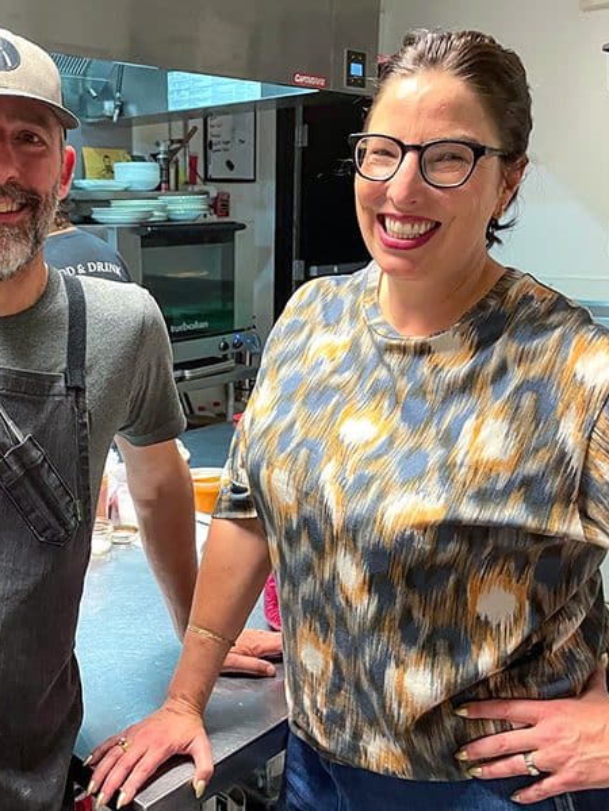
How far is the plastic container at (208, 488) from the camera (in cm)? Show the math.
Edge pixels: (206, 468), (206, 515)
Physical span ~ 9.1 cm
Apparent span = 515 - 468 = 47 px
Focal length ~ 890 px
Depth = focal length * physical span / apparent span = 890 * 9.1 / 47 = 172.3 cm
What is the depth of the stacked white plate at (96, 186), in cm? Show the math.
Edge pixels: (72, 185), (127, 185)
Physical span ~ 20.0 cm
Apparent span = 127 - 72 = 55 px
Depth = focal length * physical span / apparent span = 890 * 20.0 / 55 = 323.6 cm
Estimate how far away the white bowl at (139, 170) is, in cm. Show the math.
Edge pixels: (113, 170), (160, 169)
Physical span ~ 17.7 cm
Apparent span = sqrt((160 - 113)**2 + (170 - 169)**2) = 47 px
Depth = focal length * physical span / apparent span = 890 * 17.7 / 47 = 335.2 cm
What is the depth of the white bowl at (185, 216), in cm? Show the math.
Edge pixels: (167, 215), (207, 214)
Physical span ~ 15.3 cm
Apparent span = sqrt((207 - 167)**2 + (215 - 214)**2) = 40 px
Depth = focal length * physical span / apparent span = 890 * 15.3 / 40 = 340.4 cm
